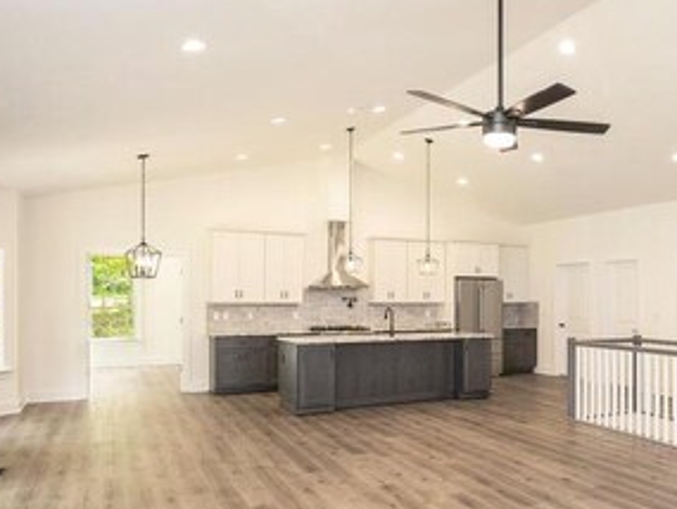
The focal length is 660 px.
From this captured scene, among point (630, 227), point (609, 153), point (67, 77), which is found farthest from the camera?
point (630, 227)

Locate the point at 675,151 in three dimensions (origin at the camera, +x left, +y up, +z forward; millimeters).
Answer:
(-3880, 1191, 7096)

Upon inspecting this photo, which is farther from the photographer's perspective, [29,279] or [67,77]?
[29,279]

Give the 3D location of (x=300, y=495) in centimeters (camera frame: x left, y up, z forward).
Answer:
(24, -173, 465)

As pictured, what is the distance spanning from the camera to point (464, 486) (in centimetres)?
462

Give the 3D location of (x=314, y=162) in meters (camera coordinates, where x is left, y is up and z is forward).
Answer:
(0.27, 1.43, 11.15)

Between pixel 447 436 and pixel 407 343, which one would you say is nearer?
pixel 447 436

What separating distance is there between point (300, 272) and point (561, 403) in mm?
4690

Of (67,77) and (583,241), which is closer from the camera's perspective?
(67,77)

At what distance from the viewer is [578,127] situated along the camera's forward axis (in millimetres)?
4097

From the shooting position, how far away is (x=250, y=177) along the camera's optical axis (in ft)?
35.8

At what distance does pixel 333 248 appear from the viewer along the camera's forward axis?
35.8 ft

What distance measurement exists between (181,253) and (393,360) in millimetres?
3767

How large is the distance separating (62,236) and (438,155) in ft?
17.7

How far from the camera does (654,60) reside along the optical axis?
5522 millimetres

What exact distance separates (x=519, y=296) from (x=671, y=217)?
3.70 meters

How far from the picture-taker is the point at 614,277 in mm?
10119

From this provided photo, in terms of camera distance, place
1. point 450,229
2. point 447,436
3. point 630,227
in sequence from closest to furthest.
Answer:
point 447,436 < point 630,227 < point 450,229

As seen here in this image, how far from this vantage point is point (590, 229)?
34.5 ft

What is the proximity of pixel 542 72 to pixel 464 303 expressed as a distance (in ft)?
19.6

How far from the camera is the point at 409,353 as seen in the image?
873 centimetres

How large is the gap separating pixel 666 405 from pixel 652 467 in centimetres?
115

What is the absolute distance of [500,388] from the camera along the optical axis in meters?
9.79
